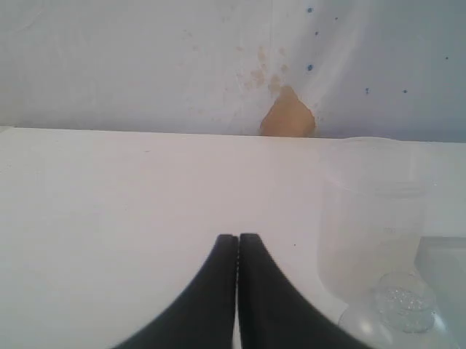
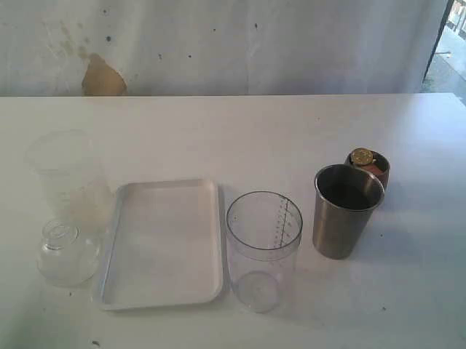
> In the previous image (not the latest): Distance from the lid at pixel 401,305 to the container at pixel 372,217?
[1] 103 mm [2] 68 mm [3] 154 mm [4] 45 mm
[2] 68 mm
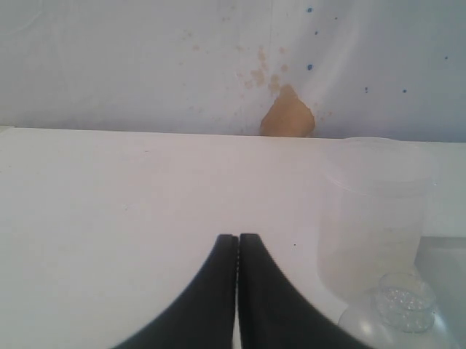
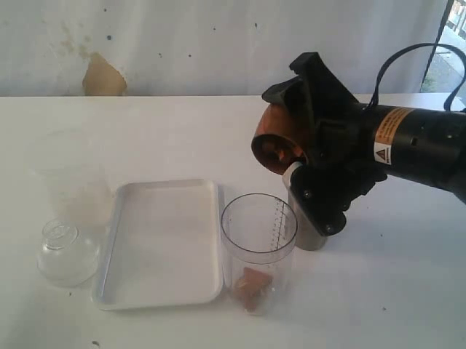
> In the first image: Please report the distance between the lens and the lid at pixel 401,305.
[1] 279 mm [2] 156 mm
[1] 279 mm
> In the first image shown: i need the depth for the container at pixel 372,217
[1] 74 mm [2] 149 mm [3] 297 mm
[3] 297 mm
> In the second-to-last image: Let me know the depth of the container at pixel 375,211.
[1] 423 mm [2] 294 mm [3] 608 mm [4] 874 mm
[2] 294 mm
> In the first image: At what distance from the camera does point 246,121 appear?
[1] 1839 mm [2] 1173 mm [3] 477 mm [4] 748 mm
[4] 748 mm
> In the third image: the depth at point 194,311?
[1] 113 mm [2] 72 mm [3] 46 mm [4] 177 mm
[2] 72 mm
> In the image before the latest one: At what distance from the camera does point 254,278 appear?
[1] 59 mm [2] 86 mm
[2] 86 mm
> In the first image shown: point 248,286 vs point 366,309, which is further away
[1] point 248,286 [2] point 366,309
[2] point 366,309
